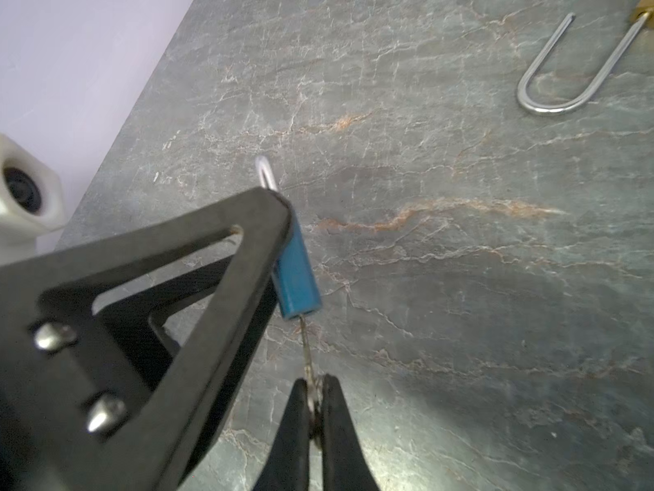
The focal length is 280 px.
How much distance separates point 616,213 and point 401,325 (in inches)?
5.62

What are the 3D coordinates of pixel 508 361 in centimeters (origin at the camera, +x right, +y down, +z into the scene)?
(10.8, 6.5, 17.3)

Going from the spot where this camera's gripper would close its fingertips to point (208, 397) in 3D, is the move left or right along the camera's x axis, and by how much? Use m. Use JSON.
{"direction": "left", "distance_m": 0.023}

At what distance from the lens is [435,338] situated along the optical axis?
190 mm

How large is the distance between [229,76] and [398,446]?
0.428 metres

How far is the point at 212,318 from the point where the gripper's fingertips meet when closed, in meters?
0.045

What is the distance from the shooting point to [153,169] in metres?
0.376

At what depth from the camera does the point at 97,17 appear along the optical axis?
416 mm

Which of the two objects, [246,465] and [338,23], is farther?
[338,23]

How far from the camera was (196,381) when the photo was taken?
0.065 m

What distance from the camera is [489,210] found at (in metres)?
0.200

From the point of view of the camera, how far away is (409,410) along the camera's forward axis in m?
0.184

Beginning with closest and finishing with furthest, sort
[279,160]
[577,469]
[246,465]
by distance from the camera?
[577,469] < [246,465] < [279,160]

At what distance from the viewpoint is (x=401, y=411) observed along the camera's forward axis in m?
0.186

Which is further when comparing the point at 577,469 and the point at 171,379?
the point at 577,469

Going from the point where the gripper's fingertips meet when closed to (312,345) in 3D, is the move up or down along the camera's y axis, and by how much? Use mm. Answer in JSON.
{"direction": "down", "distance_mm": 26}

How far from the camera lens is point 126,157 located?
0.415 metres

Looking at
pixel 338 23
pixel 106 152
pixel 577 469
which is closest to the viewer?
pixel 577 469

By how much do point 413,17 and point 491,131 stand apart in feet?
0.499

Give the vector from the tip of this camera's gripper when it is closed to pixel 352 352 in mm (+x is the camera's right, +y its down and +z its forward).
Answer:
(24, 26, 111)

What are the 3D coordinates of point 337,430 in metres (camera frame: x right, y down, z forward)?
(0.002, 0.041, 0.067)

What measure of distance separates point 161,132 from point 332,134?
0.289 m

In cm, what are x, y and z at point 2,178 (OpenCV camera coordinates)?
(-11.8, -2.3, 9.4)

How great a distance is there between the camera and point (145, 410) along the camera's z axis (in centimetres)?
5.9

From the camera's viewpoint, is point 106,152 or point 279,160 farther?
point 106,152

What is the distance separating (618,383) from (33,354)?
9.46 inches

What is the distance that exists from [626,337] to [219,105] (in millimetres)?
429
